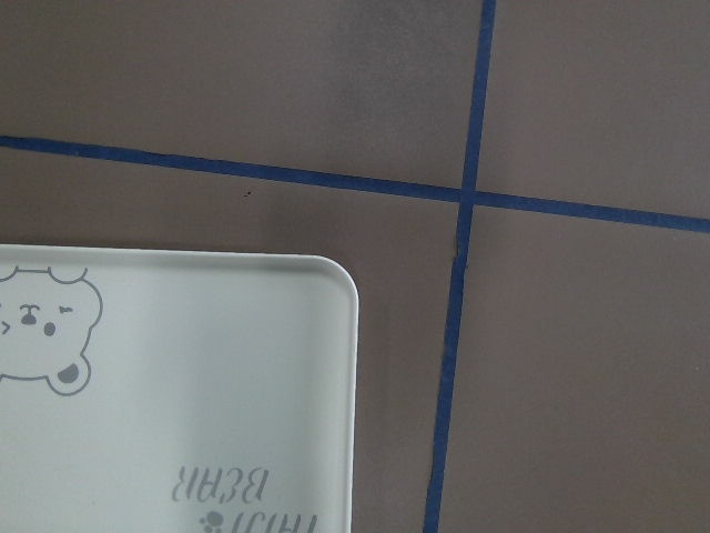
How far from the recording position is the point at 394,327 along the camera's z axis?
1.194 ft

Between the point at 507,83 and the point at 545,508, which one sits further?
the point at 507,83

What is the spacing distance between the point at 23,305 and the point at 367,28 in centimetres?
32.0

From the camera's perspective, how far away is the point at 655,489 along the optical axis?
1.170 ft

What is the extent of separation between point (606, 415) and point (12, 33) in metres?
0.515

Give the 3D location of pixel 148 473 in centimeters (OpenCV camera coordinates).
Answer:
(-14.4, 14.5, 35.5)

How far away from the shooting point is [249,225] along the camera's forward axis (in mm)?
370

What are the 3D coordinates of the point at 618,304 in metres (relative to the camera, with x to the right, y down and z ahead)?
(0.187, 0.029, 0.366)

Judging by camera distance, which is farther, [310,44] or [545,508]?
[310,44]

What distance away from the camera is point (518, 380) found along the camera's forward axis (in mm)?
362

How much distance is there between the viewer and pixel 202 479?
0.355 meters

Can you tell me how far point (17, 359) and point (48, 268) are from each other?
0.221 ft

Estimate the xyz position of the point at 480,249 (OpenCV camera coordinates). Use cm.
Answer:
(9.0, -1.1, 36.9)

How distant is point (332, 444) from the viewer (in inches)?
14.01

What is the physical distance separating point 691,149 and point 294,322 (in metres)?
0.316

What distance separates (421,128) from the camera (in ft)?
1.234

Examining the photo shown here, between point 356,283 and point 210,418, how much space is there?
0.455 ft

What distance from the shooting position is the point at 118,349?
362 mm

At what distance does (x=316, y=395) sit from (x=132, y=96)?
10.09 inches

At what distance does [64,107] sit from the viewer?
376 mm
